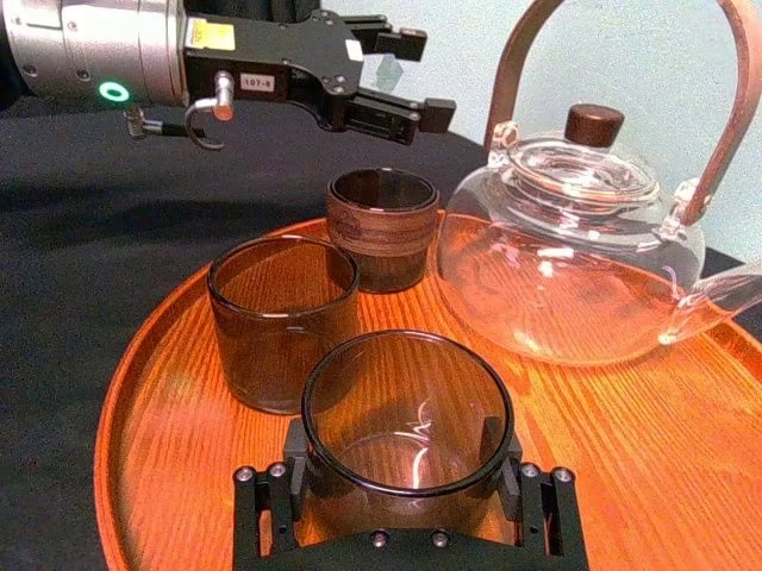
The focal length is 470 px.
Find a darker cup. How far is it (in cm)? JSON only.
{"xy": [281, 292], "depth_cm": 24.5}
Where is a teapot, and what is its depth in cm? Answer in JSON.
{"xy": [569, 261], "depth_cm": 22.4}
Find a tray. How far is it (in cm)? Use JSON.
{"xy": [657, 433], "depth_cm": 21.7}
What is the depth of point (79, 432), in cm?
20.5
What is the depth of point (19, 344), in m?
0.248
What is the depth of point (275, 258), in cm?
23.5
